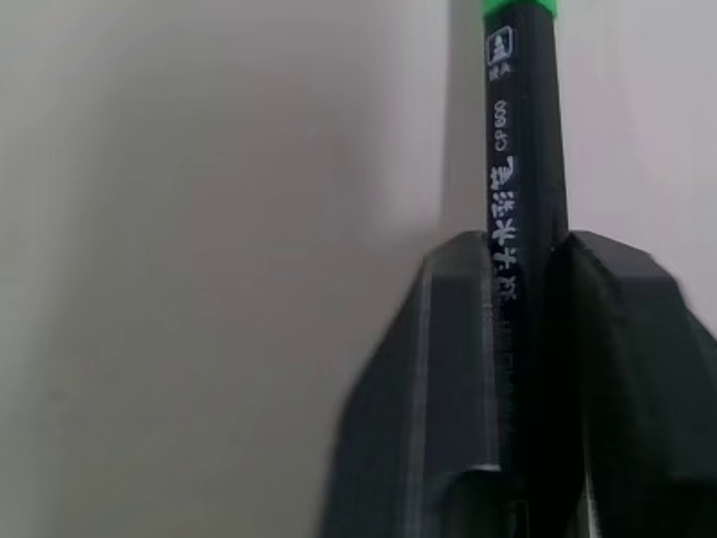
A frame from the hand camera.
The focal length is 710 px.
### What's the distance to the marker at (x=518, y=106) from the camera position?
9.9 cm

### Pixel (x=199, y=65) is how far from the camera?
11.9 cm

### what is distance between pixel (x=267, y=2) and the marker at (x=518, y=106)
5.1 cm

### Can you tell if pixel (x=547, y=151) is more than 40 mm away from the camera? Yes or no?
yes

